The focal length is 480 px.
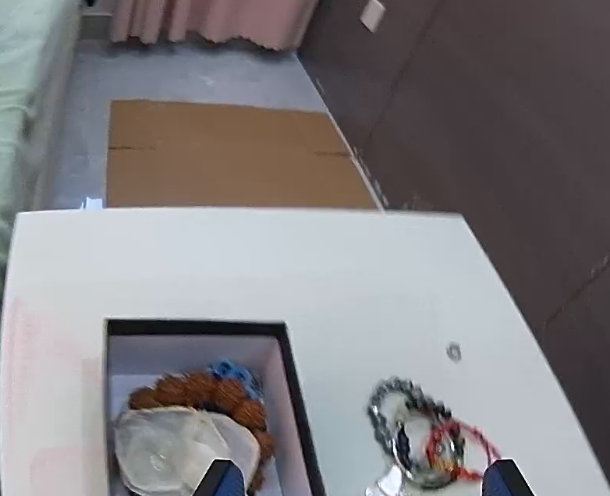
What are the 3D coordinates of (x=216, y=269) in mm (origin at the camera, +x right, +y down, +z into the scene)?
(-67, 15, 363)

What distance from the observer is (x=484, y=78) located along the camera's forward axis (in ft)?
3.054

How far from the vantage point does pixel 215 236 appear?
38.6 cm

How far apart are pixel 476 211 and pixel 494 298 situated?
0.559 m

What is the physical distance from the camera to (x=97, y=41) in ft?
4.843

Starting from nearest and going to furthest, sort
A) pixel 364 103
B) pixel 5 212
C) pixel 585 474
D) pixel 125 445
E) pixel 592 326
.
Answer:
1. pixel 125 445
2. pixel 585 474
3. pixel 5 212
4. pixel 592 326
5. pixel 364 103

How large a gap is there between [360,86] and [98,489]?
1333 millimetres

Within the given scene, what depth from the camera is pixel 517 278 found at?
845 millimetres

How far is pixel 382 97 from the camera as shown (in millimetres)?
1278

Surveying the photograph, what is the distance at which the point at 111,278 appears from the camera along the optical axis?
328 mm

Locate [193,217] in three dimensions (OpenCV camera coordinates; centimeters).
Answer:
(-9.3, -2.8, 39.5)

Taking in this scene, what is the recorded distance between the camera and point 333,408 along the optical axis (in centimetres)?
30.8

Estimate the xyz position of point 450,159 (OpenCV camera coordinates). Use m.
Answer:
(0.317, -0.206, 1.031)

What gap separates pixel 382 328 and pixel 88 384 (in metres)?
0.223

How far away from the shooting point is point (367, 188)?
1.309 m

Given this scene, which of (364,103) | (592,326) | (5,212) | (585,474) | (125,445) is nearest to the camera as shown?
(125,445)

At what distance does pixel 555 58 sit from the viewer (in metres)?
0.759

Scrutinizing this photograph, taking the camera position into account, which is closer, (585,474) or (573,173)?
(585,474)

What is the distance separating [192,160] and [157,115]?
22.6 centimetres

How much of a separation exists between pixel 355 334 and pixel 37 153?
498mm

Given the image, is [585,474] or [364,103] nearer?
[585,474]

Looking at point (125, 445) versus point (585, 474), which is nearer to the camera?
point (125, 445)

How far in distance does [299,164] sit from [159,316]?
1.013 metres
